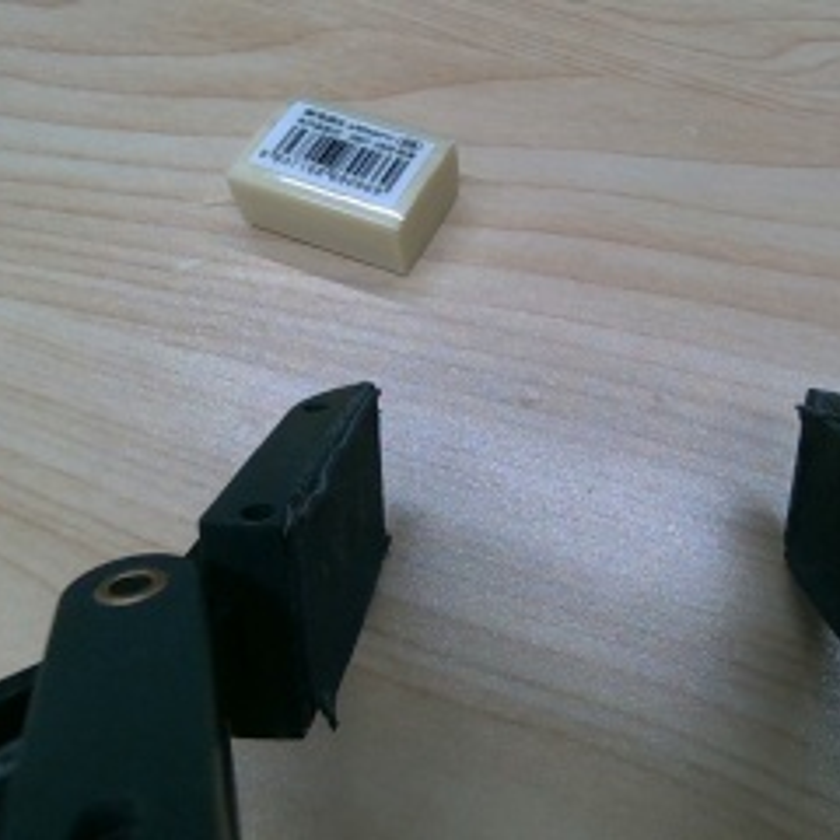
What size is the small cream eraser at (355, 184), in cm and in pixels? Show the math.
Physical size ~ 3.4 cm
Edges: (246, 149), (443, 213)
Size in pixels = sqrt((443 - 246)**2 + (213 - 149)**2) = 207 px
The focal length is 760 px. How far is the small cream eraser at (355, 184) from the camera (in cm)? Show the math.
Distance from the camera = focal length * physical size / size in pixels = 760 * 3.4 / 207 = 12.5 cm
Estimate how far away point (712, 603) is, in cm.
10.3
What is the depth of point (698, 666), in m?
0.10
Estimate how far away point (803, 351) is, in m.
0.12
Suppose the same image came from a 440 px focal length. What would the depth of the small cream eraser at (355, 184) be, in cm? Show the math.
Distance from the camera = focal length * physical size / size in pixels = 440 * 3.4 / 207 = 7.2 cm
